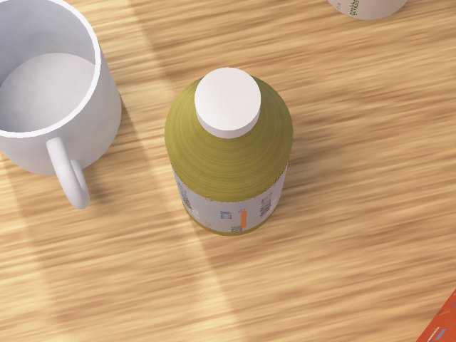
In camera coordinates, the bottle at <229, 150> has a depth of 41 cm.
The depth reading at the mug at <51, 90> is 57 cm.
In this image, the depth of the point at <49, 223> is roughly 56 cm.
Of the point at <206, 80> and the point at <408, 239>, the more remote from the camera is the point at <408, 239>.
